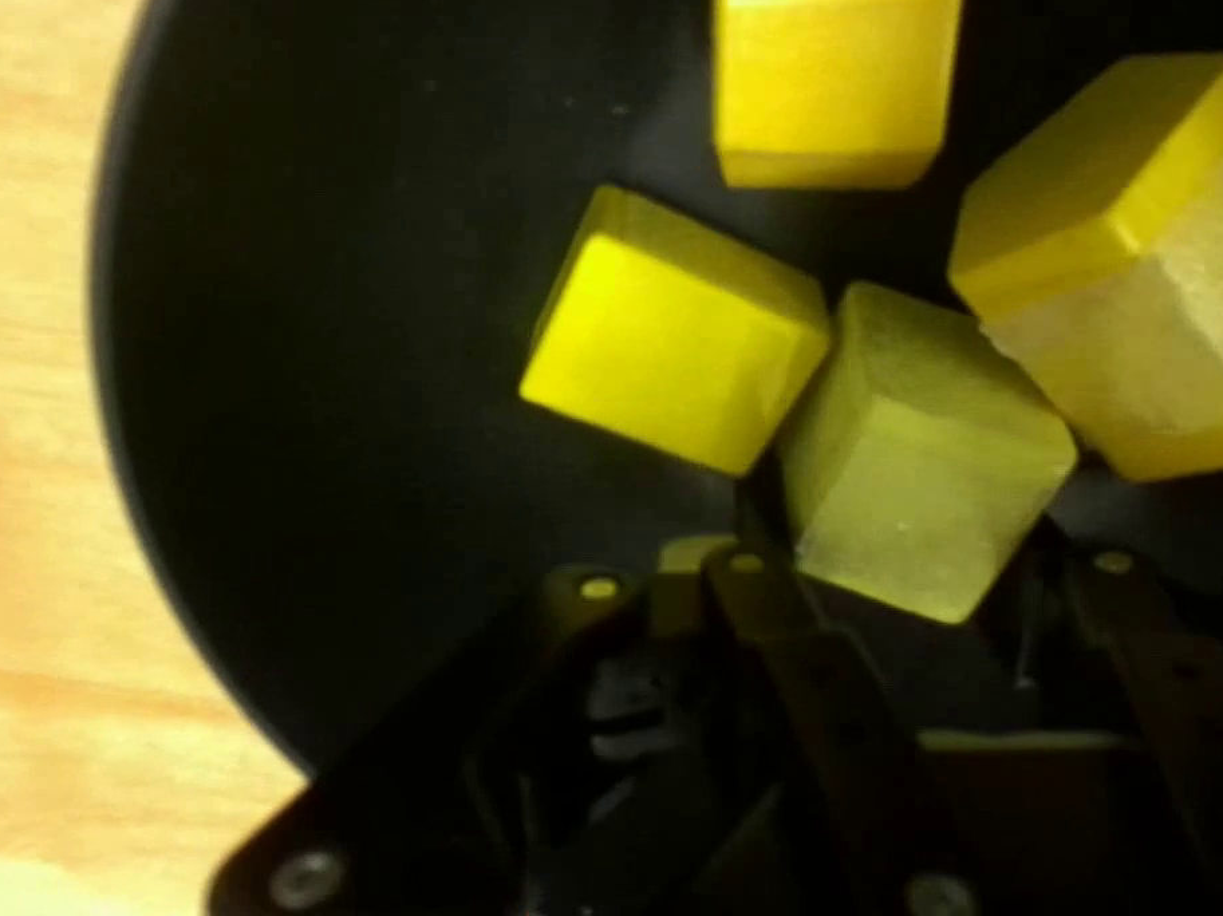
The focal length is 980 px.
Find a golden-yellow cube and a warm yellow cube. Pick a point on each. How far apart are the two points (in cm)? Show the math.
Golden-yellow cube: at (1163, 272), depth ≈ 10.4 cm
Warm yellow cube: at (835, 81), depth ≈ 11.0 cm
Difference across the image ≈ 4.1 cm
Depth difference = 11.0 - 10.4 = 0.6 cm
Straight-line distance = √(difference across the image² + depth difference²) = √(4.1² + 0.6²) = 4.1 cm
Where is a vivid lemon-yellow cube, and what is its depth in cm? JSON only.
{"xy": [674, 339], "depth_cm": 13.0}
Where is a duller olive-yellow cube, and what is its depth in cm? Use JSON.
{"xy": [920, 461], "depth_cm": 12.5}
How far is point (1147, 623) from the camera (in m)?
0.11
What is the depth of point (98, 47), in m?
0.14
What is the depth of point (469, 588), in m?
0.16
